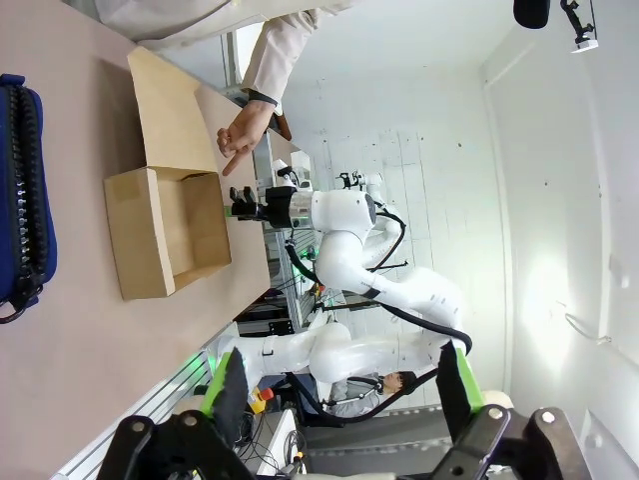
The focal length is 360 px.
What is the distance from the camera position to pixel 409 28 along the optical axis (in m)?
2.241

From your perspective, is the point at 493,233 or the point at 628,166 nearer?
the point at 628,166

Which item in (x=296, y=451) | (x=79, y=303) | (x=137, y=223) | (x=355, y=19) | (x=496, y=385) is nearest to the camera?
(x=79, y=303)

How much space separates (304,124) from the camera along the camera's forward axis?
333.8 centimetres

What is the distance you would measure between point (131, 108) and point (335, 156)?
2929 millimetres

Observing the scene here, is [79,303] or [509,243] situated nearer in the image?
[79,303]

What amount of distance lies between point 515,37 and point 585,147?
3.645 feet

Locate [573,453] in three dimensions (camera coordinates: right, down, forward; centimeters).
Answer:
(6.7, 5.4, 6.6)

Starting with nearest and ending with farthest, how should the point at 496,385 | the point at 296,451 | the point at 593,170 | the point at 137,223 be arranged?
1. the point at 137,223
2. the point at 296,451
3. the point at 593,170
4. the point at 496,385

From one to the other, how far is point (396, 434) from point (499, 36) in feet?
12.419

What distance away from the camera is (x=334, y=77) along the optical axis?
3.141 m

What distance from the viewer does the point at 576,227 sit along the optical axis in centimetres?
194.7

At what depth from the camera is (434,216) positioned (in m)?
3.341

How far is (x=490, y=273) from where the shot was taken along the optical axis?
3363 mm

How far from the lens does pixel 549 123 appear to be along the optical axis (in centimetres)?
205.6

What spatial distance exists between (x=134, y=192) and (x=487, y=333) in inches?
148.00

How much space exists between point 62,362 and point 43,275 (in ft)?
0.509

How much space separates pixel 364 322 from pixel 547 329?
5.851ft

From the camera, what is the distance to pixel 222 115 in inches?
36.20

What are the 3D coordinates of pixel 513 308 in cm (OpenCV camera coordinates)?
(195.8, 63.3, 326.0)

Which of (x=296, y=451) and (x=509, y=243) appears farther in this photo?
(x=509, y=243)

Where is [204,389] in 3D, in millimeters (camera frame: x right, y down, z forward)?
(-311, 386, 888)

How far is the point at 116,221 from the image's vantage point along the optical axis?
0.465m
